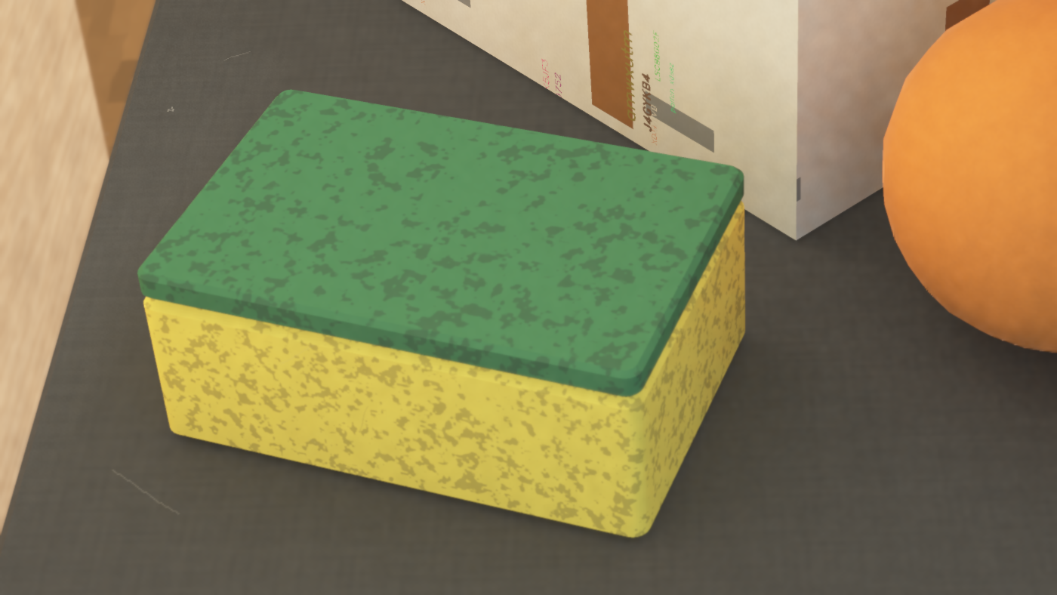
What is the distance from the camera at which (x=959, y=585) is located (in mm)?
414

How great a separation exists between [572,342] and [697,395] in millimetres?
42

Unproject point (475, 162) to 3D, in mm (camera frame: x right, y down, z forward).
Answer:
(-10, -25, 451)

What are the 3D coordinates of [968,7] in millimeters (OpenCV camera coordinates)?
(91, -60, 493)

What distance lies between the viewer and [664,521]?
1.413 ft

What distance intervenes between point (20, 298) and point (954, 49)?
121.6 cm

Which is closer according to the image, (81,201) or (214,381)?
(214,381)

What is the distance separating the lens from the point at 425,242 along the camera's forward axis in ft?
1.42

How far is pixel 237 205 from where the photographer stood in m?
0.45

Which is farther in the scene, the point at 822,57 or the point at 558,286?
the point at 822,57

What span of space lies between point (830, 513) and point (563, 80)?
14.2 cm

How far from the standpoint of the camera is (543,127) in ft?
1.74

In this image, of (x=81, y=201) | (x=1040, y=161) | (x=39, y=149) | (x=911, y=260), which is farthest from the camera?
(x=81, y=201)

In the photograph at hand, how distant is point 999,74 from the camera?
427 millimetres

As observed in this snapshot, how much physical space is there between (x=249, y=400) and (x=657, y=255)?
80 millimetres

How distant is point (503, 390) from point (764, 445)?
5.8 cm

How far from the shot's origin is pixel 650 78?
0.51m

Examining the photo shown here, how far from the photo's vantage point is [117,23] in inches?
83.09

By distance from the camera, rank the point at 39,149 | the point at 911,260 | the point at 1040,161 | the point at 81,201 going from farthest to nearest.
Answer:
the point at 81,201, the point at 39,149, the point at 911,260, the point at 1040,161

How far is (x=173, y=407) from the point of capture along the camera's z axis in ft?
1.48

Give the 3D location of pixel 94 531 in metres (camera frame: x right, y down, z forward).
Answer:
(-0.079, 0.043, 0.438)

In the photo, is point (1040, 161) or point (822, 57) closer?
point (1040, 161)

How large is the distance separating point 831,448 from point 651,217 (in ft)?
0.18
